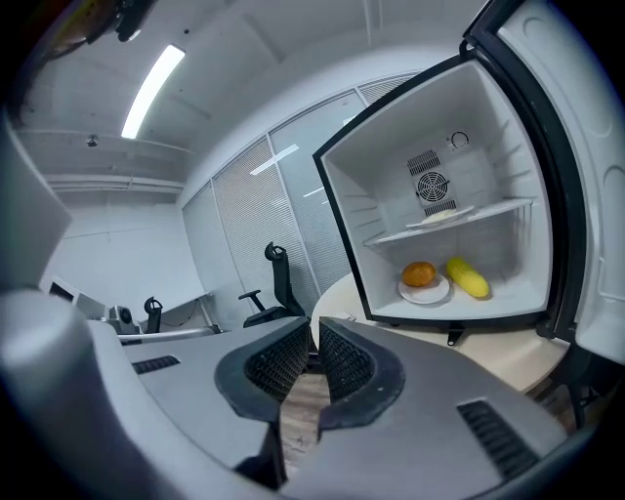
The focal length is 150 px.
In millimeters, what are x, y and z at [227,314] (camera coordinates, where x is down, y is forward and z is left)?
(1114, 2074, 1398)

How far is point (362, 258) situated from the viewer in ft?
1.13

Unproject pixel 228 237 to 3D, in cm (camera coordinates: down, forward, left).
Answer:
(-11.5, 180.7, 113.5)

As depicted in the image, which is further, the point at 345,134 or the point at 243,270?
the point at 243,270

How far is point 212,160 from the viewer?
1.77 m

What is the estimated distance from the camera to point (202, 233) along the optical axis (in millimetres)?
2009

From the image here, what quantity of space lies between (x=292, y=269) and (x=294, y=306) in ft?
1.33

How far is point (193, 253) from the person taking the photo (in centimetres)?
218.2

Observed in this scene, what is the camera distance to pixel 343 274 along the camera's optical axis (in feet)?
4.56

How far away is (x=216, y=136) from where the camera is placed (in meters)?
1.70

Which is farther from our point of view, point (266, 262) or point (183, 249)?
point (183, 249)

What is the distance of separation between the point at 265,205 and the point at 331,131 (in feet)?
3.37

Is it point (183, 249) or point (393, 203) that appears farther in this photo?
point (183, 249)

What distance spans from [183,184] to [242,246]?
1968mm

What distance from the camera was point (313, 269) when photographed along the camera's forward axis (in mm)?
1471

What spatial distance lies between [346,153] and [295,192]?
1.19 metres

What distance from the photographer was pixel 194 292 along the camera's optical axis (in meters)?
2.08

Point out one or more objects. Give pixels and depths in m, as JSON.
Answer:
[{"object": "white plate", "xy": [426, 292], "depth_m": 0.292}, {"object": "small white fridge", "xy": [371, 194], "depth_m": 0.433}]
